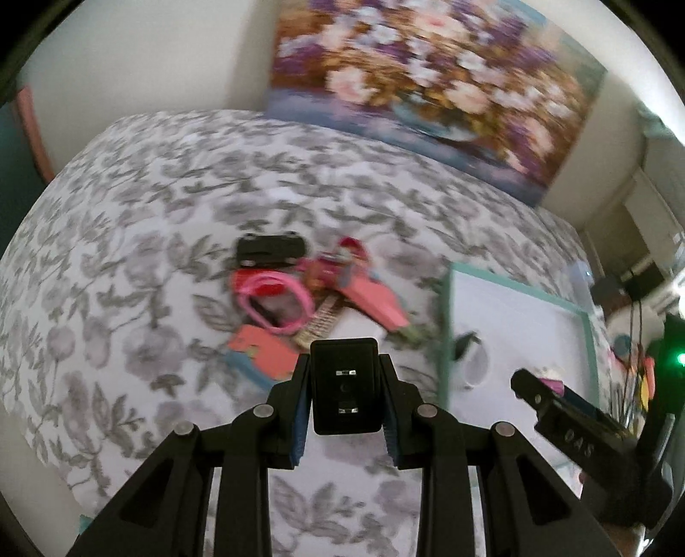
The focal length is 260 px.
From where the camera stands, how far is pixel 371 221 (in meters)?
0.319

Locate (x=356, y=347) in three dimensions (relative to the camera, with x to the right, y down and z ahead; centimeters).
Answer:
(0.6, 2.1, 10.1)

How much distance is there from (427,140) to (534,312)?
1.133 feet

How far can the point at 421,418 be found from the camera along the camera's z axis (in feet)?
0.237

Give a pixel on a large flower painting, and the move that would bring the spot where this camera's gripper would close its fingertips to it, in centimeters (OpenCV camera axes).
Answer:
(428, 77), offset (14.6, -39.7, 18.1)

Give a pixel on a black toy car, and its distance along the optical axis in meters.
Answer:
(272,251), 0.250 meters

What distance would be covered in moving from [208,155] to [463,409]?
492 millimetres

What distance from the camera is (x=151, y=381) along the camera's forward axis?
0.621 ft

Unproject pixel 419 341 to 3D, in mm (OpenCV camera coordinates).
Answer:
(79, 48, 257)

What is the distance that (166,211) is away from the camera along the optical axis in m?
0.278

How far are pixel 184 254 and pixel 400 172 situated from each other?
1.096 feet

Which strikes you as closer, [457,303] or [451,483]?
[451,483]

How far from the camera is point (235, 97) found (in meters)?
0.435

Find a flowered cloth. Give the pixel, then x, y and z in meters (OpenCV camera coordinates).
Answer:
[150,214], at (-0.254, -0.106, 0.271)

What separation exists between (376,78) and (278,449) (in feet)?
1.632

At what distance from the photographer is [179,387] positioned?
194 millimetres

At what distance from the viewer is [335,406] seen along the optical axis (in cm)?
9.6

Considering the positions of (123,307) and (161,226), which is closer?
(123,307)

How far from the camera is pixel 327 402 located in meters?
0.096

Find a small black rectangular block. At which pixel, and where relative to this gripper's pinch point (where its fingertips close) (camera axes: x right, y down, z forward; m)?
[345, 399], offset (0.002, 0.006, -0.035)
